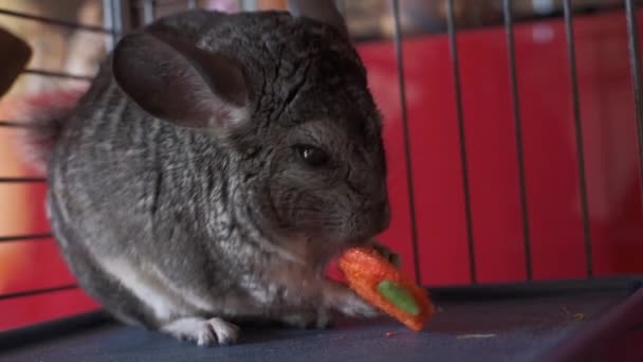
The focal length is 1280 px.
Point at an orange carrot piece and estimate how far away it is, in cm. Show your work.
Position in the image: (385, 275)
Edge pixels: (344, 253), (427, 320)
Apparent span = √((427 - 344)² + (320 - 253)²) = 107 px
True span ≈ 4.0 cm
Distance = focal length · true span / apparent span = 1280 · 4.0 / 107 = 47.9 cm
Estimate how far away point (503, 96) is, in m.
0.622
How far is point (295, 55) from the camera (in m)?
0.477
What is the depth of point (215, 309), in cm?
50.4
